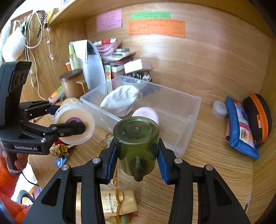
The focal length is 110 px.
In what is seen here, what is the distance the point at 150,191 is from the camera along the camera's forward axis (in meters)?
0.151

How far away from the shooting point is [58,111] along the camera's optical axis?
120mm

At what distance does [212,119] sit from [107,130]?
0.311 meters

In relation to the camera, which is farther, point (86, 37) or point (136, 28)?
point (86, 37)

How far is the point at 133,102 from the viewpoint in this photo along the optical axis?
0.832ft

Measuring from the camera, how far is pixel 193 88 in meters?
0.333

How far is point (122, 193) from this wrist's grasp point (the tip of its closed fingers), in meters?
0.088

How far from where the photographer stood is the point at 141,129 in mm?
102

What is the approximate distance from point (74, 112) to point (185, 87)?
355 mm

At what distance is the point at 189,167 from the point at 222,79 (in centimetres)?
34.3

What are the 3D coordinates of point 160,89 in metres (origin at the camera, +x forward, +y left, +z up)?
(0.275, -0.064, 0.069)

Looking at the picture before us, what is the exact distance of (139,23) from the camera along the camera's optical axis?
10.94 inches

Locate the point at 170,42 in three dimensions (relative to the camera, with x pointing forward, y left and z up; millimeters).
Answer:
(280, -113, 239)

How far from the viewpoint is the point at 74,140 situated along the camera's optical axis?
0.139 metres

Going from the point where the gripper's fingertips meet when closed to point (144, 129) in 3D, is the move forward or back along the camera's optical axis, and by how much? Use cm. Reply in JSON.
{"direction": "back", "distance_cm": 2.8}

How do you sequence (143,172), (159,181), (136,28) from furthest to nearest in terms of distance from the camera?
(136,28)
(159,181)
(143,172)

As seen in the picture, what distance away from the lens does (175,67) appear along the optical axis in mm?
328

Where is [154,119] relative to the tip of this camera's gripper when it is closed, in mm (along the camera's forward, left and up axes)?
(78, -33, 26)

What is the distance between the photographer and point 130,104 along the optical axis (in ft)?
0.827

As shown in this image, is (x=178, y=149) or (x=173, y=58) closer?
(x=178, y=149)

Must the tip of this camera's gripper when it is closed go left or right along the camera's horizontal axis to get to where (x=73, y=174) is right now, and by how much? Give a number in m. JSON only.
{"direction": "left", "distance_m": 0.050}

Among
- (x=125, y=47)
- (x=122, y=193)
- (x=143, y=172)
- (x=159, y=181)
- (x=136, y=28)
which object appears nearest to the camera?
(x=143, y=172)

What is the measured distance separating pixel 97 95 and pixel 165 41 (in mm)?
283

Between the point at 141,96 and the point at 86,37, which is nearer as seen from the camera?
the point at 141,96

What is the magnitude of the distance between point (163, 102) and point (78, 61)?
380 millimetres

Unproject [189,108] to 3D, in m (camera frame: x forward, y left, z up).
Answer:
(0.254, -0.140, 0.017)

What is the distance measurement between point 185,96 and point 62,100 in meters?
0.465
